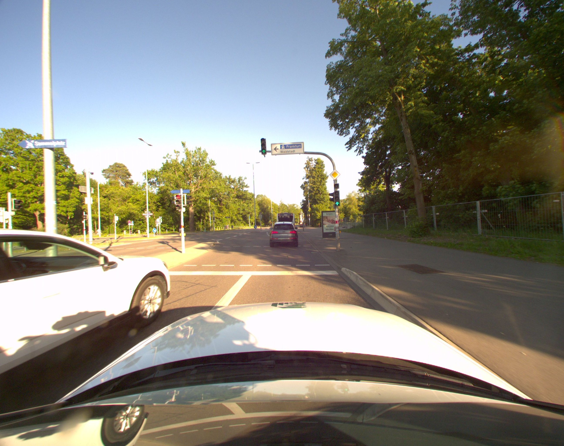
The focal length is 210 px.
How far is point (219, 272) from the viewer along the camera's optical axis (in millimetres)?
6847

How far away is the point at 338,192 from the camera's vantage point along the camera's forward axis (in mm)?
10933

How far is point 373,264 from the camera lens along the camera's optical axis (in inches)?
266

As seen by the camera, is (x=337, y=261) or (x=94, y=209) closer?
(x=337, y=261)

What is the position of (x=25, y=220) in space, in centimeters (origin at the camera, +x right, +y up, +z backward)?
(-5450, 17, -4420)

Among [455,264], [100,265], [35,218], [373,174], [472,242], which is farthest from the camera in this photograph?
[35,218]

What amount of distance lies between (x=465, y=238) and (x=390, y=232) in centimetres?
727

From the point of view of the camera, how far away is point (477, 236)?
10674 millimetres

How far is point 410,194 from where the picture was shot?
13.6m

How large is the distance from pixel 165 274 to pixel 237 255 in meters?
6.68

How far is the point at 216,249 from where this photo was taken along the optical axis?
1262 centimetres

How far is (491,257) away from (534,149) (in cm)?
670

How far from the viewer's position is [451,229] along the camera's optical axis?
13.9 meters

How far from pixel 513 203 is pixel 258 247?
13.3 metres

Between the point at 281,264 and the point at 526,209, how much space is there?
13823mm

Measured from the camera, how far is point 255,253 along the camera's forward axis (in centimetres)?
1108

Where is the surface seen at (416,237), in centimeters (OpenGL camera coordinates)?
(789, -92, -1277)

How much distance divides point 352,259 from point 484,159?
10.5 meters

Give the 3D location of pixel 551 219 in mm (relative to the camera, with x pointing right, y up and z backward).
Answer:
(11753, 95, -9359)

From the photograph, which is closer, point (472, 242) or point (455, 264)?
point (455, 264)

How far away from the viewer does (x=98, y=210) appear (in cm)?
5583

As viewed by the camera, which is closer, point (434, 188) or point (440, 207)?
point (440, 207)

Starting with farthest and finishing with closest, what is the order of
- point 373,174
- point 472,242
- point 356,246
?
1. point 373,174
2. point 356,246
3. point 472,242
